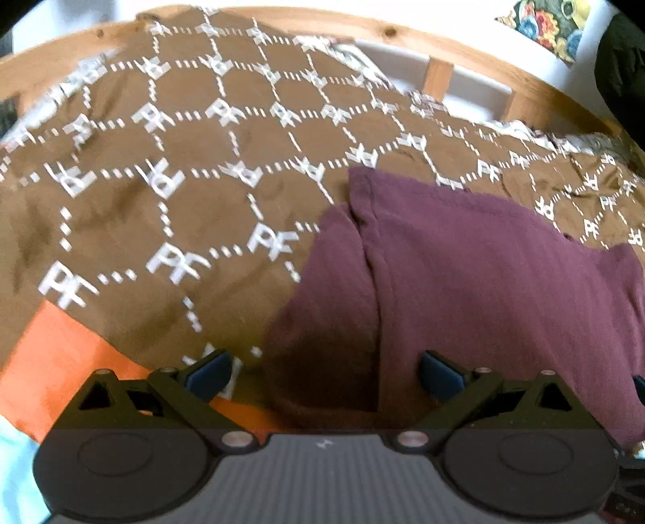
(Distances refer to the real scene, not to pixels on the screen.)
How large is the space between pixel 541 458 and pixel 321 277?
147 millimetres

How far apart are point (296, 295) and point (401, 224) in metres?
0.122

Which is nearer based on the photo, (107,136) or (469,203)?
(107,136)

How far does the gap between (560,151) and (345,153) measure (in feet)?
1.253

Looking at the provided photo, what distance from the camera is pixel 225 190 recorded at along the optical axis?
218 mm

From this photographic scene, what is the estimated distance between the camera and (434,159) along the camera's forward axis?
31.5 centimetres

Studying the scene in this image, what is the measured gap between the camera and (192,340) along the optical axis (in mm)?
152

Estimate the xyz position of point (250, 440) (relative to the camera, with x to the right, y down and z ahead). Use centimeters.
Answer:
(-1.7, 3.6, 5.8)

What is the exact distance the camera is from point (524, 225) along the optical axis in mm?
269

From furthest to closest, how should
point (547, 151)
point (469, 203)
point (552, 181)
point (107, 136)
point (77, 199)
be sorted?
point (547, 151) > point (552, 181) > point (469, 203) > point (107, 136) > point (77, 199)

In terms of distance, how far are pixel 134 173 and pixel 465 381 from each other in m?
0.226

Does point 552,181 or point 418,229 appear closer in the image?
point 418,229

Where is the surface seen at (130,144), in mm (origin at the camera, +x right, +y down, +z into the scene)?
(-149, -103, 175)

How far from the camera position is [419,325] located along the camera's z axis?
7.01 inches

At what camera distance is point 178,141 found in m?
0.206

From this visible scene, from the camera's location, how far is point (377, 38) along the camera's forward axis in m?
0.392

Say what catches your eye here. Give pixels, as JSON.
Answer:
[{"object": "orange sheet", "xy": [60, 355]}]

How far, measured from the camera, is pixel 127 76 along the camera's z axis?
0.185 meters
